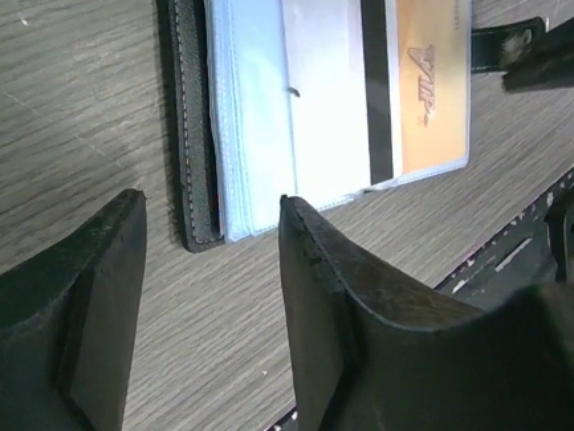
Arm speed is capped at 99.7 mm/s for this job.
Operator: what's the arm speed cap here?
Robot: 99.7 mm/s
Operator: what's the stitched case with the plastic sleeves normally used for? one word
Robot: Storage
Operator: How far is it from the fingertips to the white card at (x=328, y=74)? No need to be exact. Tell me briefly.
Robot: It's 79 millimeters.
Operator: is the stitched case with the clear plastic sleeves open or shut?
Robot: It is open.
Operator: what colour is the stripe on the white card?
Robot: The stripe is black.
